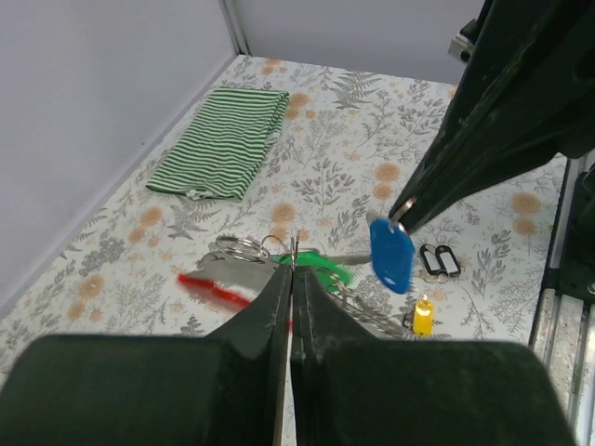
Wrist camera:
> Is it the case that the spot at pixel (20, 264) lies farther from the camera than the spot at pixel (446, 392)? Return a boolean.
True
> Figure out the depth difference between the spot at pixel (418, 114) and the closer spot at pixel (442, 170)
From the camera, the spot at pixel (418, 114) is more distant than the spot at pixel (442, 170) by 51.6 cm.
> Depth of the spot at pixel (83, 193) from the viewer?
Measured from the camera, the spot at pixel (83, 193) is 66.4 cm away.
